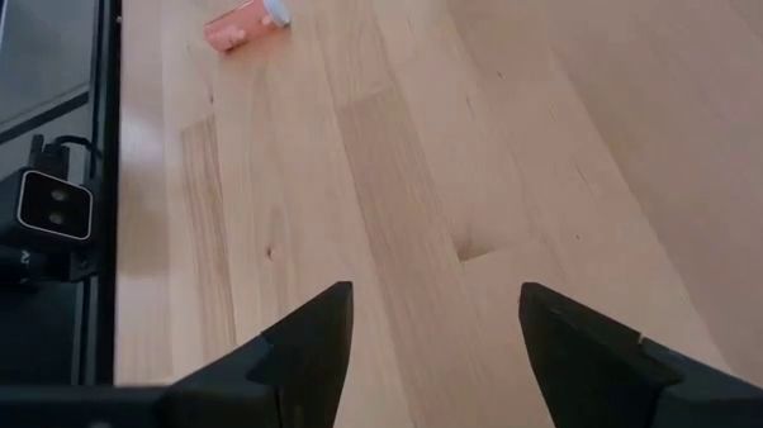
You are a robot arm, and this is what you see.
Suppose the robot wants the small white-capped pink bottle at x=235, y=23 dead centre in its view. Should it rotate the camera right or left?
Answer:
left
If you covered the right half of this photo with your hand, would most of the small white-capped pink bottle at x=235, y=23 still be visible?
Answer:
yes
